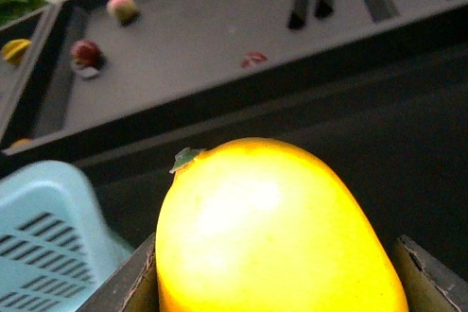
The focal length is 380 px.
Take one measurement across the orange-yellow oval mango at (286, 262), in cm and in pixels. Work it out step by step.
Actual size: about 5.3 cm
Edge pixels: (156, 262), (390, 262)
Size in the image = 390 - 156 = 234 px
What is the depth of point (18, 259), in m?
0.289
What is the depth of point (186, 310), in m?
0.077
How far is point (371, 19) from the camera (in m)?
0.805
